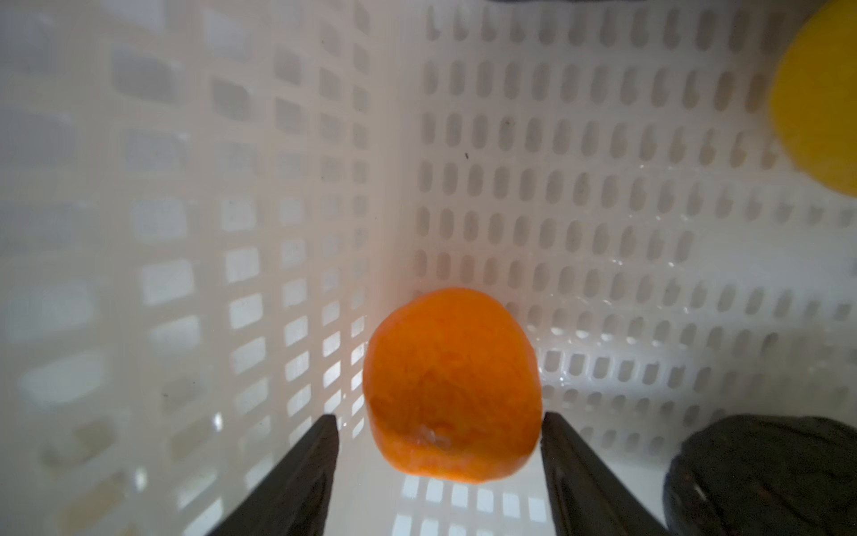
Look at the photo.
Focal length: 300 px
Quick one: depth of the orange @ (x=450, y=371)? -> From the lens, the orange @ (x=450, y=371) is about 8.1 cm away.
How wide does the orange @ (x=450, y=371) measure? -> The real width of the orange @ (x=450, y=371) is roughly 5.2 cm.
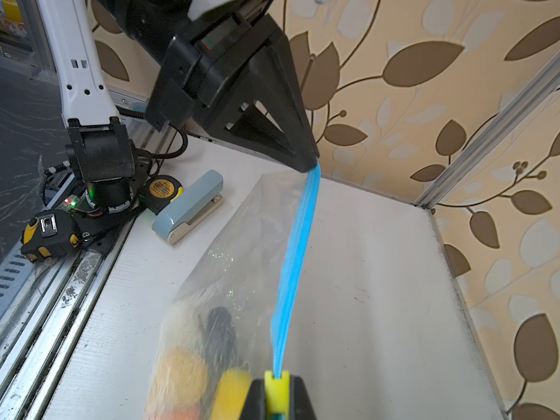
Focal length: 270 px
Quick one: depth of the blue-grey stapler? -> From the lens, the blue-grey stapler is about 48.0 cm away.
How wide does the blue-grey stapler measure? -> The real width of the blue-grey stapler is roughly 6.1 cm.
